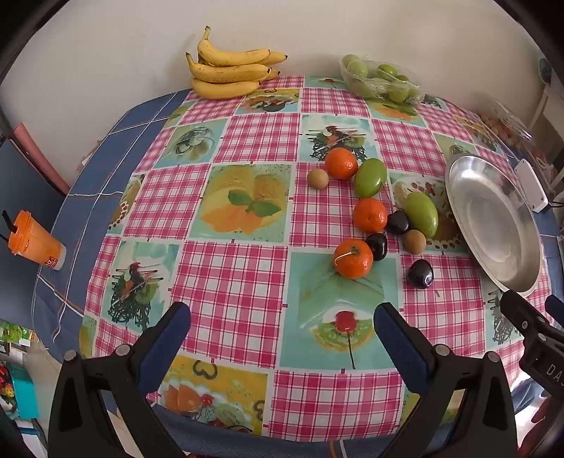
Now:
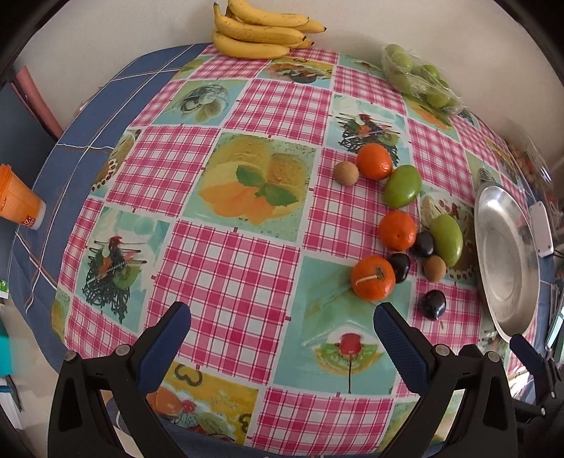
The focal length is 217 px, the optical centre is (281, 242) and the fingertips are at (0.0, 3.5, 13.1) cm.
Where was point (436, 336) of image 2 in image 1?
[434, 305]
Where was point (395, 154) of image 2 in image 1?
[362, 153]
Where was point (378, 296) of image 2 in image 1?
[358, 272]
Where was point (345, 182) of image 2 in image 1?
[318, 186]
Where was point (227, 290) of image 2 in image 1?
[231, 290]
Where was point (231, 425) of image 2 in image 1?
[247, 414]
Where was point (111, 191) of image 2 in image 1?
[126, 227]
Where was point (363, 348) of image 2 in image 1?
[359, 323]
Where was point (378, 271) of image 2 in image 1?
[353, 249]
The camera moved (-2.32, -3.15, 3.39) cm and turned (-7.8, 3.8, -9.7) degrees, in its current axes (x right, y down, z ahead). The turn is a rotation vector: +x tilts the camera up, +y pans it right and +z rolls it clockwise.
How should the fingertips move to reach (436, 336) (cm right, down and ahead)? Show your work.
In image 1: (434, 305)
Lens distortion: too large to triangulate
Depth by eye ≈ 16.5 cm
Right of the camera ≈ 16.1 cm
Down from the camera ≈ 9.8 cm
Offset = (right, down, depth) - fingertips = (16.1, 9.8, 16.5) - (0.0, 3.5, 13.1) = (16.1, 6.3, 3.4) cm
Would closing now pinch that exact spot? no
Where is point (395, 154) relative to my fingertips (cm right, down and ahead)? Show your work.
In image 1: (362, 153)
Lens distortion: too large to triangulate
Depth by eye ≈ 23.0 cm
Right of the camera ≈ 14.4 cm
Down from the camera ≈ -11.1 cm
Offset = (right, down, depth) - fingertips = (14.4, -11.1, 23.0) - (0.0, 3.5, 13.1) = (14.4, -14.6, 9.9) cm
Would closing now pinch that exact spot? no
